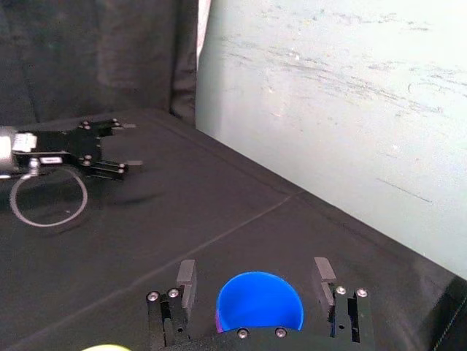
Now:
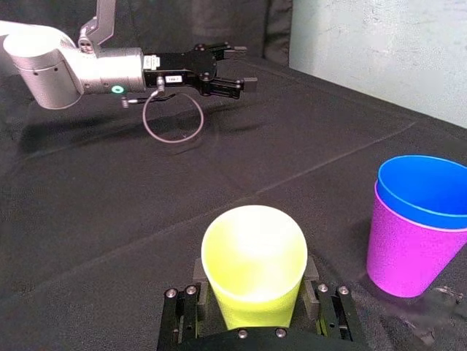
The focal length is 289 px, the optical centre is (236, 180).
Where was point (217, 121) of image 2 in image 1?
[106, 191]
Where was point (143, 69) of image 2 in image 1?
[14, 151]
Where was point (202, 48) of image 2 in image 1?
[87, 126]
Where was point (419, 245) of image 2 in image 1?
out of view
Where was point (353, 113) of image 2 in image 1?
[241, 184]
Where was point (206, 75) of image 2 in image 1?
[88, 159]
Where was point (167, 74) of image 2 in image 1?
[43, 156]
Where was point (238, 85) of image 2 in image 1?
[121, 169]
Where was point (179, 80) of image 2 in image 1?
[58, 161]
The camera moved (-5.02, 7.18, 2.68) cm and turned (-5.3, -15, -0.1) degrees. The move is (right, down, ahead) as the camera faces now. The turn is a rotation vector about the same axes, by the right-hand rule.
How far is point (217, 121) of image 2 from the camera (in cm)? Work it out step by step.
In image 1: (106, 191)
Lens distortion: small
Corrected for the turn = (106, 191) rotated by (5.3, 15, 0.1) degrees = (189, 164)
Shift in y = 164 - 121 = 43 px
Pixels from centre = 164 - 180 = -16 px
Depth = (focal length * move down - pixels from centre * move ahead) / shift = (289 * 7.18 - (-16) * 2.68) / 43 = (2075.02 - (-42.88)) / 43 = 2117.9 / 43 = 49.3 cm
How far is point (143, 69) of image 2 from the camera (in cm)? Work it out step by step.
In image 1: (14, 151)
Lens distortion: small
Corrected for the turn = (14, 151) rotated by (5.3, 15, 0.1) degrees = (114, 129)
Shift in y = 129 - 69 = 60 px
Pixels from centre = 129 - 180 = -51 px
Depth = (focal length * move down - pixels from centre * move ahead) / shift = (289 * 7.18 - (-51) * 2.68) / 60 = (2075.02 - (-136.68)) / 60 = 2211.7 / 60 = 36.9 cm
